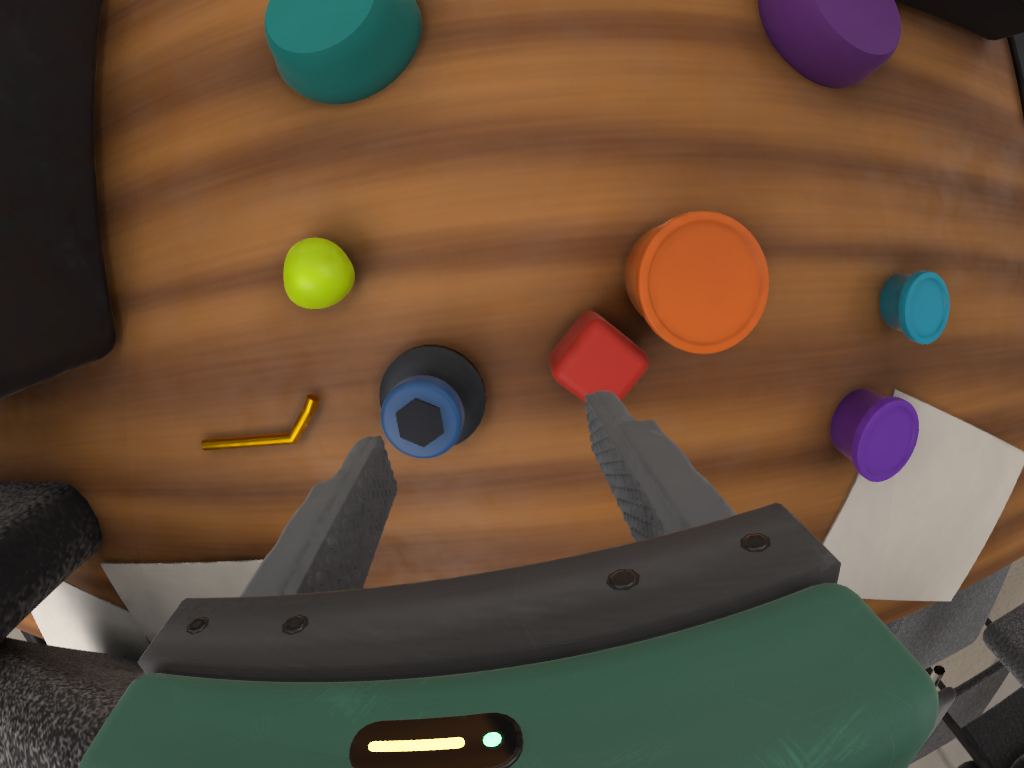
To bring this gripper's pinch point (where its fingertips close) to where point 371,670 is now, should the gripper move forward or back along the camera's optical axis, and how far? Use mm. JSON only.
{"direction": "back", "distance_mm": 129}

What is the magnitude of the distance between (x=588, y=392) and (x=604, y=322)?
4.3 centimetres

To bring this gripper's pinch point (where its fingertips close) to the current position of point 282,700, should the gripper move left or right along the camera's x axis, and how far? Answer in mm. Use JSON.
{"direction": "left", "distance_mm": 20}

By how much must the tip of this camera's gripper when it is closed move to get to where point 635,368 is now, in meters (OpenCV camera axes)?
(0.084, -0.032, 0.108)

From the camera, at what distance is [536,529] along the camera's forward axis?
0.38m

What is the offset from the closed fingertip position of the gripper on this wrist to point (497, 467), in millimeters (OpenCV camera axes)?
(-2, 39, 179)

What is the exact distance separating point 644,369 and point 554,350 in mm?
63

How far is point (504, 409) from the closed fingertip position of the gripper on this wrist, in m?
0.17

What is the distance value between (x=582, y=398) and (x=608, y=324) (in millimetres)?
48

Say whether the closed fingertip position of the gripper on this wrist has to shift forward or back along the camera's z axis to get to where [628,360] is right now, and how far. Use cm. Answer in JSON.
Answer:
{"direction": "forward", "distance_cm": 10.6}

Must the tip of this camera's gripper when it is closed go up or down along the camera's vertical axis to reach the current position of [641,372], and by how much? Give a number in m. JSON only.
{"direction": "up", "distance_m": 0.030}

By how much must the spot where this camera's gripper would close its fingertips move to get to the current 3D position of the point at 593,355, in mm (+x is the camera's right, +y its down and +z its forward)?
(58, -40, 105)

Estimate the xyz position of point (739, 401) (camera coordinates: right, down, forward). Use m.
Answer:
(0.174, 0.013, 0.348)

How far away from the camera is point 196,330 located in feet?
1.09

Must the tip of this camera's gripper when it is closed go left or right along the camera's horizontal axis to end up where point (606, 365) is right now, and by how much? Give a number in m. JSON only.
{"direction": "right", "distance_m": 0.066}

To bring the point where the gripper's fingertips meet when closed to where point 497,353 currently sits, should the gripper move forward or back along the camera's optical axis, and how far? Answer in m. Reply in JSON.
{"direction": "forward", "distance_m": 0.154}

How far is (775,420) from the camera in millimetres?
352

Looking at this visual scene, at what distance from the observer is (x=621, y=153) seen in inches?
11.79

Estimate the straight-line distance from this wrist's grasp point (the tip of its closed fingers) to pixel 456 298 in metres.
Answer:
0.17

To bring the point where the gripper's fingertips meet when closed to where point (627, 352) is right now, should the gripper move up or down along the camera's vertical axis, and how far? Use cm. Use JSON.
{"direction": "up", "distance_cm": 4.2}
